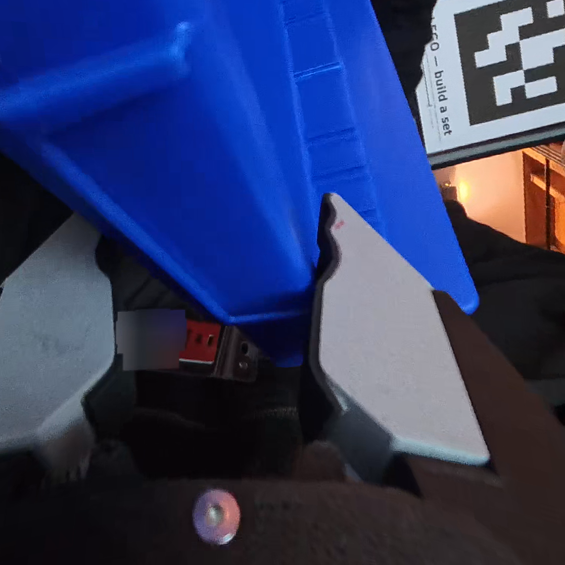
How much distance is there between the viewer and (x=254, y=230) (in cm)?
7.9

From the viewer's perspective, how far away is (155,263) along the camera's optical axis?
0.268 ft

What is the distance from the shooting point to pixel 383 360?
0.264 ft

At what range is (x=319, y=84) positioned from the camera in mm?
208

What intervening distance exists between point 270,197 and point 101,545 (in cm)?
5.9

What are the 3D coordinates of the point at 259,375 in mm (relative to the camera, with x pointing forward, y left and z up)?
(290, 20, -60)

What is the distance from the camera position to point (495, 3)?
54.7 cm

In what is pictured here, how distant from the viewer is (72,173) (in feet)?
0.193

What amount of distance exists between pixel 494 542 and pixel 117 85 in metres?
0.074

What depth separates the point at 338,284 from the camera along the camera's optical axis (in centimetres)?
9.5

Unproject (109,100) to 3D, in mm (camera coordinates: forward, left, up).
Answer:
(49, 23, 25)

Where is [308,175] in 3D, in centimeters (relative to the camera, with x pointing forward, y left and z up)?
(18.2, -1.0, 5.0)

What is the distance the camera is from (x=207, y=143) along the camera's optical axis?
59mm

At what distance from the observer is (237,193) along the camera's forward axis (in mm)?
69
